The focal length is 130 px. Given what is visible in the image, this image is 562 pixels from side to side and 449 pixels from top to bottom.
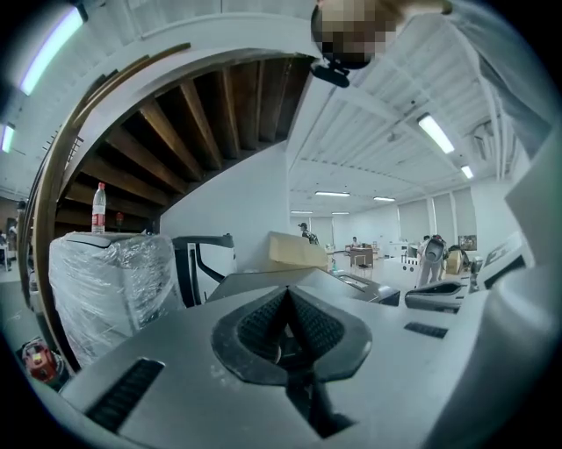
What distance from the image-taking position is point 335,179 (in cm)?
343.2

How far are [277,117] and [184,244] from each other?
1578 millimetres

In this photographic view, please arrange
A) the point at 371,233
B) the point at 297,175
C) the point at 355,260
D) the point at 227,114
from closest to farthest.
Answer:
1. the point at 227,114
2. the point at 297,175
3. the point at 355,260
4. the point at 371,233

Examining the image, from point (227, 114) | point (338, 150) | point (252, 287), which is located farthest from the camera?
point (338, 150)

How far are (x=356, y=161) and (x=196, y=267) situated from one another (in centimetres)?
328.3

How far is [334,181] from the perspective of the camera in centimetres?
358.9

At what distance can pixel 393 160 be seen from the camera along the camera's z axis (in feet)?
7.678

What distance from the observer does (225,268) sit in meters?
1.093

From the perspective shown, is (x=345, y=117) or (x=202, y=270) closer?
(x=202, y=270)

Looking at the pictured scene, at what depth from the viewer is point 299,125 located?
1.365 meters

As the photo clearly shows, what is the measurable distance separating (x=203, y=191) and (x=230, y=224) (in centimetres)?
54.7

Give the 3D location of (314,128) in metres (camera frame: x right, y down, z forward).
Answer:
(0.366, -1.153, 1.407)

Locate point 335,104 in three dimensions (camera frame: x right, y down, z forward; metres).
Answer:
(0.619, -1.435, 1.241)

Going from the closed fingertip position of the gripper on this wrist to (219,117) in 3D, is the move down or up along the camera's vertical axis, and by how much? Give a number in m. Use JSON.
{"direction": "up", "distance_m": 0.944}

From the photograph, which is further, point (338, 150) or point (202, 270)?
point (338, 150)

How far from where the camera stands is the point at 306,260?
111.1 cm

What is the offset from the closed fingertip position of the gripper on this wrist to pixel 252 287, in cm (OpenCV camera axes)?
(-15.2, 23.5, 44.0)

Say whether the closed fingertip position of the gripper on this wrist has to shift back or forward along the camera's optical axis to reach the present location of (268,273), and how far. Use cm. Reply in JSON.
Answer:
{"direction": "forward", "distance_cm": 66.6}

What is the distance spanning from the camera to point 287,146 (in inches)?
70.23

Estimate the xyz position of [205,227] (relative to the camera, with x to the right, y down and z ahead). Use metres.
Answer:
(-0.961, 0.060, 1.484)

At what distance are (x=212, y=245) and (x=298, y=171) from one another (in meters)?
2.576

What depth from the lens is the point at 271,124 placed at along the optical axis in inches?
53.11

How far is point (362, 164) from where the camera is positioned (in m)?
2.647

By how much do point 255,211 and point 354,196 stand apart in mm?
4394

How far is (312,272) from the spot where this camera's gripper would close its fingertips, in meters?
0.705

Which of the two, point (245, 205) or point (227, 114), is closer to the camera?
point (227, 114)

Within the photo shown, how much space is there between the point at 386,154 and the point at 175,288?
11.781ft
